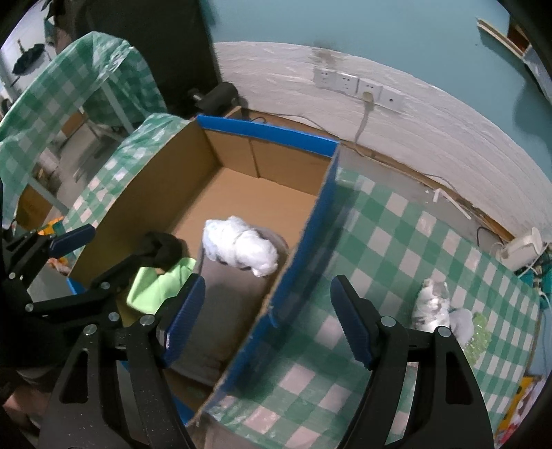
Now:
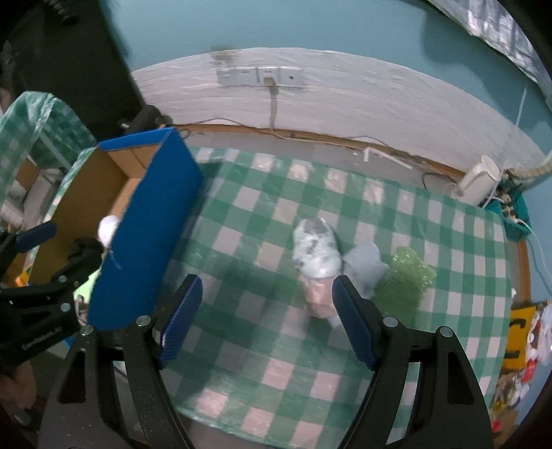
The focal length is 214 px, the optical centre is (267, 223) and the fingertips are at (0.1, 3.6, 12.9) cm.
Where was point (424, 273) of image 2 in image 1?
[485, 337]
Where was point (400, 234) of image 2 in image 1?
[479, 301]
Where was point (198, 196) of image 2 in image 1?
[325, 222]
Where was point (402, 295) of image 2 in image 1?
[471, 353]
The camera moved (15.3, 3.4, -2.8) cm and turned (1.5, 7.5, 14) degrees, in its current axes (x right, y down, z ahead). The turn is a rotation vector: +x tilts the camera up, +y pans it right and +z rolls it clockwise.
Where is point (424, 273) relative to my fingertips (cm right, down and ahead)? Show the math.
In image 1: (485, 337)
Lens distortion: too large to triangulate
Estimated depth ≈ 24.0 cm
Right of the camera ≈ 22.8 cm
Down from the camera ≈ 7.2 cm
Offset = (right, down, depth) - fingertips = (22.8, 7.2, 24.0) - (0.1, 3.6, 12.9) = (22.7, 3.6, 11.1) cm
If I closed now, would that point be between the fingertips? no
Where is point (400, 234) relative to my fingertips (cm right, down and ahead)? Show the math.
In image 1: (479, 301)
Lens distortion: too large to triangulate
Estimated depth ≈ 27.3 cm
Right of the camera ≈ 19.9 cm
Down from the camera ≈ 1.6 cm
Offset = (right, down, depth) - fingertips = (19.9, 1.6, 27.3) - (0.1, 3.6, 12.9) = (19.8, -2.0, 14.4) cm
If I closed now, would that point be between the fingertips? no
